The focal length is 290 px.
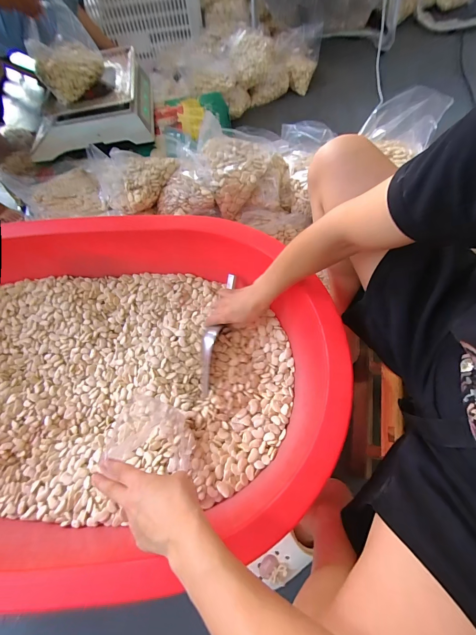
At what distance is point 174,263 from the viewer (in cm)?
64.0

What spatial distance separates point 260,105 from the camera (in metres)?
1.10

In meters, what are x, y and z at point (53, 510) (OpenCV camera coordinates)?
(-0.332, 0.348, 0.517)

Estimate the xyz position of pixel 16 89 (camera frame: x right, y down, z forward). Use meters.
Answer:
(-0.993, -1.023, 1.284)

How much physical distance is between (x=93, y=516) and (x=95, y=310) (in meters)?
0.41

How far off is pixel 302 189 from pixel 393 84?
861 millimetres

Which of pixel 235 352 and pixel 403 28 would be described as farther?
pixel 403 28

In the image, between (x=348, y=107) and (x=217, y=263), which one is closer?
(x=217, y=263)

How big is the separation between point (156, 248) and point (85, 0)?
3.626 feet

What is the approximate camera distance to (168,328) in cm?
64.4

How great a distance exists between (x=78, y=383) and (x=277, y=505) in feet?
1.66

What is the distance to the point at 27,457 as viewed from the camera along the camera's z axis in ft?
1.93

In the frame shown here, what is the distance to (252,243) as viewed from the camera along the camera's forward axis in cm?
53.7

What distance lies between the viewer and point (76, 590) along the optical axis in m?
0.33

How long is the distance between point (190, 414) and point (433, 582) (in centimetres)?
40.7

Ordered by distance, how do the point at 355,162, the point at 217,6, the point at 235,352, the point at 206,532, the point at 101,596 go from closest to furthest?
the point at 206,532 < the point at 101,596 < the point at 355,162 < the point at 235,352 < the point at 217,6

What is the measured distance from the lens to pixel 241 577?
0.755 ft

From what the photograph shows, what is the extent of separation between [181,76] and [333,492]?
1.32 metres

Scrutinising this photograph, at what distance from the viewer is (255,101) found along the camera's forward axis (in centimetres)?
107.7

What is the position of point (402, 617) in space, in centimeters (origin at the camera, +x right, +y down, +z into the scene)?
(13.3, 24.3, 23.2)

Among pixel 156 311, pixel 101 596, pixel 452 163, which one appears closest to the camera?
pixel 452 163

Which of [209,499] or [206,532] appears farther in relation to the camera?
[209,499]

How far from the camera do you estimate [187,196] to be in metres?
0.65
